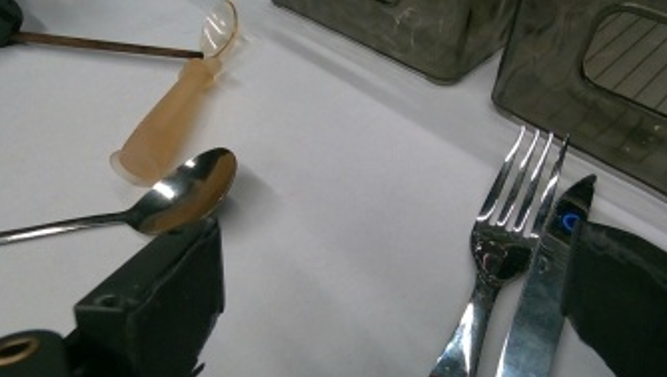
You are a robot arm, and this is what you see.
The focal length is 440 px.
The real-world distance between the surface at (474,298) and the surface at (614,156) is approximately 88 millimetres.
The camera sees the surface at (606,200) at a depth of 166 millimetres.
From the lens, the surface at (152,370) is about 62 millimetres away.
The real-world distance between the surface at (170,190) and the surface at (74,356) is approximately 110 millimetres.
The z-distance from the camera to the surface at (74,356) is 59 millimetres.
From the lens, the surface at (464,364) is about 125 millimetres away.
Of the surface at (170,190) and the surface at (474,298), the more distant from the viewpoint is the surface at (170,190).
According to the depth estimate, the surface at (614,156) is 170 millimetres from the camera.
